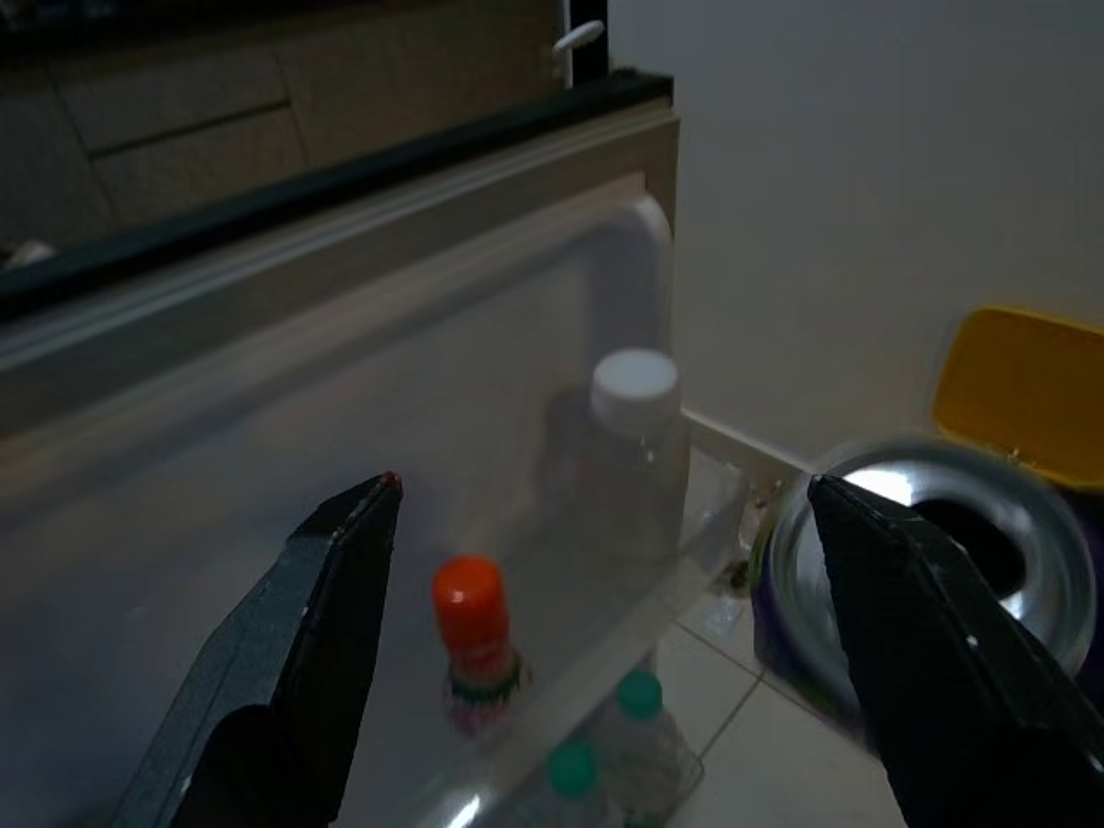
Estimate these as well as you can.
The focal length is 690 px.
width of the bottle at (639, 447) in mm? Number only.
46
